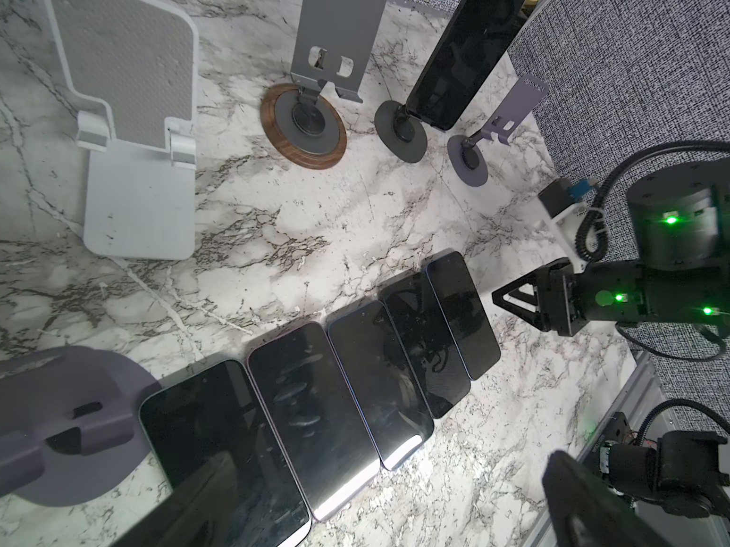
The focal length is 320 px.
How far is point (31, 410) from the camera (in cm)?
13.8
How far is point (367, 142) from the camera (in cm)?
39.4
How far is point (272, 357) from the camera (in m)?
0.266
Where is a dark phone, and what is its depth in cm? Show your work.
Pixel: (408, 297)
Edges: (400, 280), (455, 404)
Span in the image = √((455 - 400)² + (404 - 280)²) = 136 px
Actual span ≈ 14.5 cm
Depth = focal length · actual span / span in the image = 320 · 14.5 / 136 = 34.1 cm
